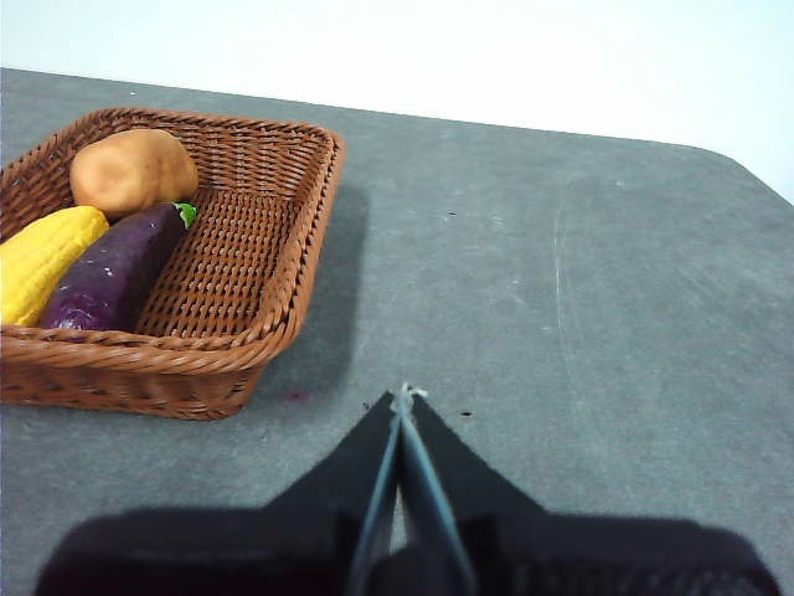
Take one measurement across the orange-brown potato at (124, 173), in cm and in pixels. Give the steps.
Actual size ~ 8.2 cm
Opposite edges: (71, 187), (190, 156)
Size in pixels = sqrt((190 - 71)**2 + (187 - 156)**2) = 123 px
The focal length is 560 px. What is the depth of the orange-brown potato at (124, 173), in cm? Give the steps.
Depth = focal length * actual size / size in pixels = 560 * 8.2 / 123 = 37.3 cm
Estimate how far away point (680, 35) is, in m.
0.66
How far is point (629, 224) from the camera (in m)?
0.52
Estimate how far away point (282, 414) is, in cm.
28.4
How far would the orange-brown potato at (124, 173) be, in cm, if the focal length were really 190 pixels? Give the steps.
Depth = focal length * actual size / size in pixels = 190 * 8.2 / 123 = 12.7 cm
